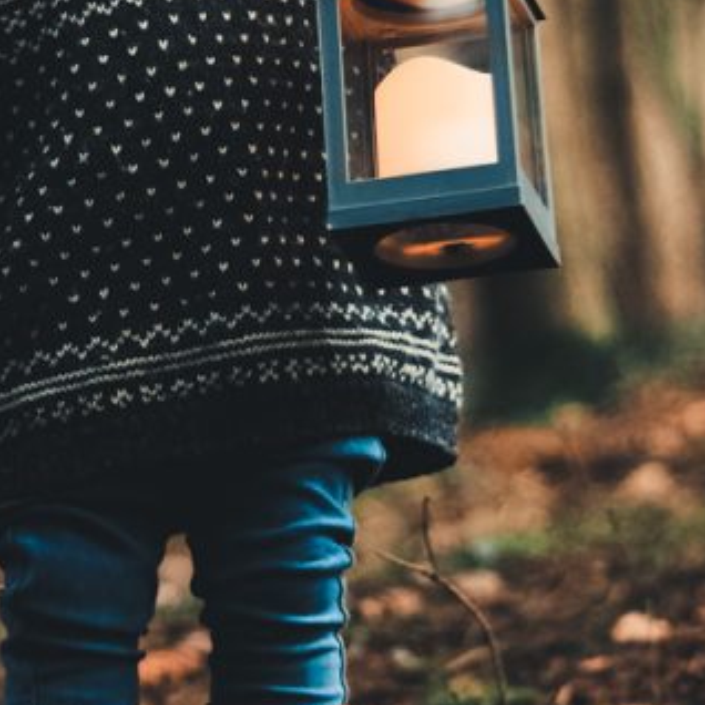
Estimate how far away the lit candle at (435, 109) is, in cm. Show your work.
Endpoints: (373, 116), (495, 116)
True size ≈ 15.6 cm
Apparent size = 495 − 373 = 122 px
Focal length ≈ 1850 px
Depth = focal length × true size / apparent size = 1850 × 15.6 / 122 = 236.6 cm
